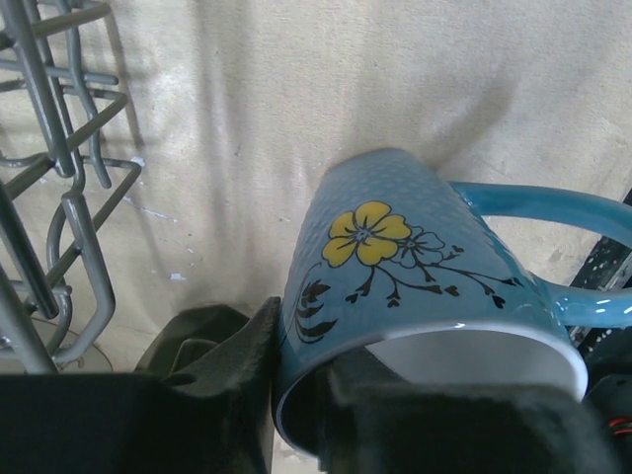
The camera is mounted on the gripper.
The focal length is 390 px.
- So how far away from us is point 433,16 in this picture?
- ~14 cm
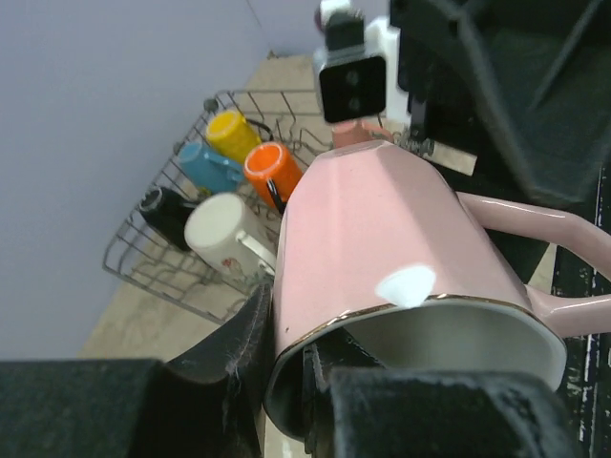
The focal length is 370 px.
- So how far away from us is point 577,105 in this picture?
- ~12 cm
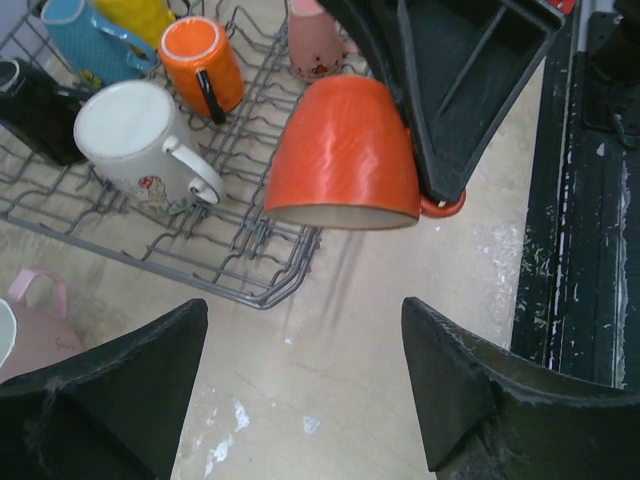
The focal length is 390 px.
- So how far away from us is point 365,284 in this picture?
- ~43 cm
